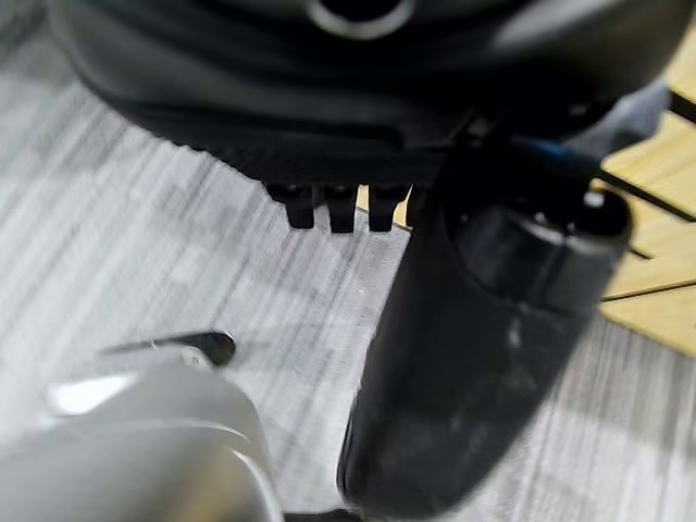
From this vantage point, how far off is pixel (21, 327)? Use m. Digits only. 0.554
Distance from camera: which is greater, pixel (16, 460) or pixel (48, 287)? pixel (48, 287)
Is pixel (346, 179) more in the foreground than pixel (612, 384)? Yep.
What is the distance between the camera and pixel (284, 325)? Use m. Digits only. 0.613
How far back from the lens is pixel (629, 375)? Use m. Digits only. 0.704
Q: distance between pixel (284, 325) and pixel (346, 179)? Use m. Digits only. 0.567
